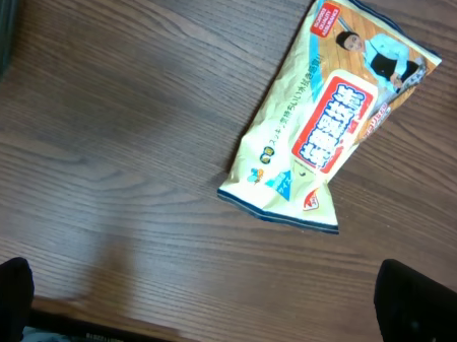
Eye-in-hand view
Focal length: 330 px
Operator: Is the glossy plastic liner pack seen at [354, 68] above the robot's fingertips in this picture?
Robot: yes
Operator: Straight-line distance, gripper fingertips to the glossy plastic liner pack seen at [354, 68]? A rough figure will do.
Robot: 28cm
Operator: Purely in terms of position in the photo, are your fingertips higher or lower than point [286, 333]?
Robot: higher
